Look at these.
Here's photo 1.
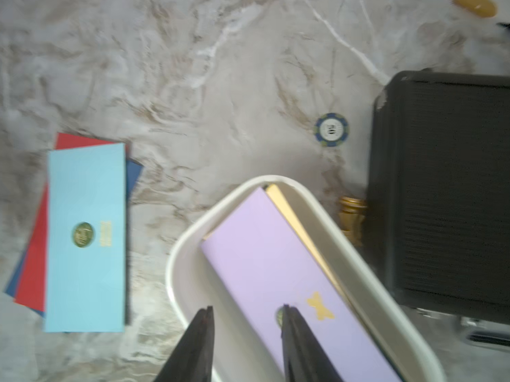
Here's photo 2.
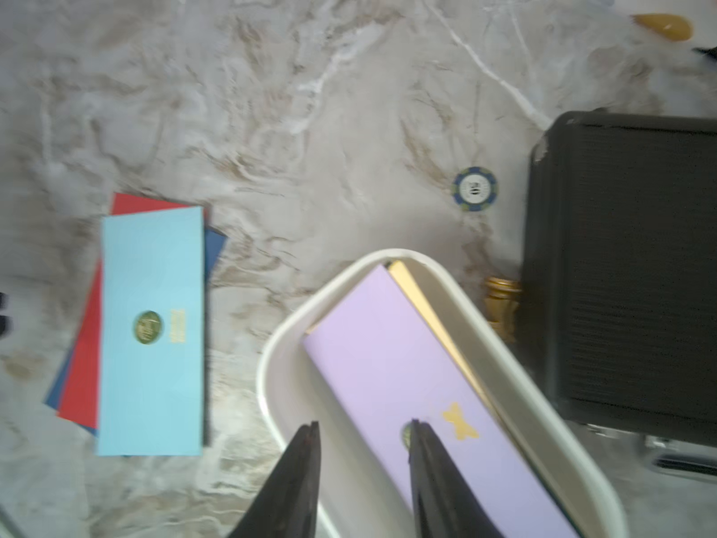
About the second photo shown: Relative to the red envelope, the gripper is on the right.
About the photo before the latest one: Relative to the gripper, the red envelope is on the left.
